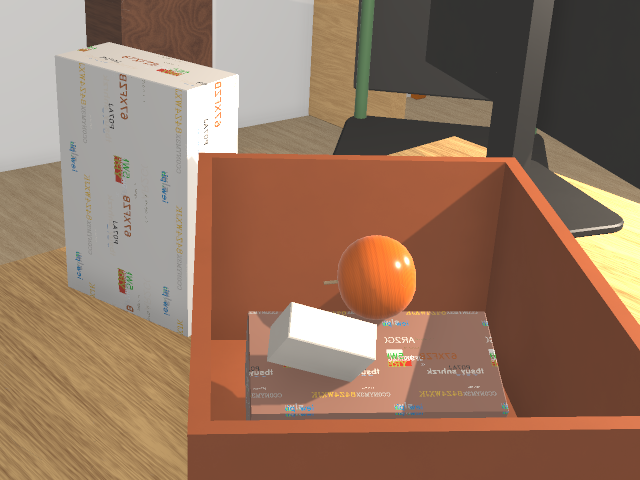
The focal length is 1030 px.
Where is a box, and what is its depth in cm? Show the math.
Position in the image: (322, 342)
Endpoints: (270, 329), (375, 355)
Span in pixels = sqrt((375 - 270)**2 + (355 - 329)**2) = 108 px
Actual span ~ 7.3 cm
Depth = focal length * actual span / span in pixels = 1030 * 7.3 / 108 = 69.6 cm
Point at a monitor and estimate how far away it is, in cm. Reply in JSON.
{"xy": [551, 86], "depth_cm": 111.5}
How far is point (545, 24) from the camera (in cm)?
109.8
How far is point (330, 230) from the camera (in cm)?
85.4
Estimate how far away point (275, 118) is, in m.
3.707
